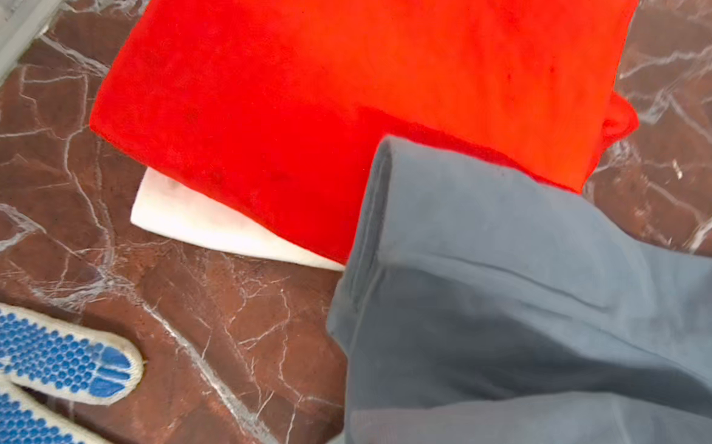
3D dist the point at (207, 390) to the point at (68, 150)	14.8 centimeters
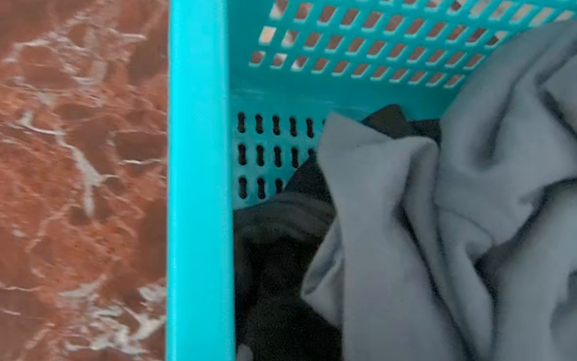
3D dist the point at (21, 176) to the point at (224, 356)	13.7 centimeters
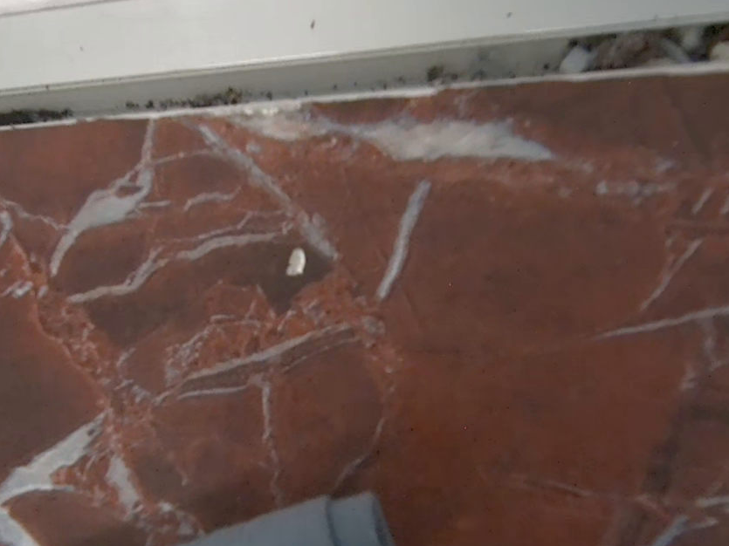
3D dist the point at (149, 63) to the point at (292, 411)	9.4 centimeters
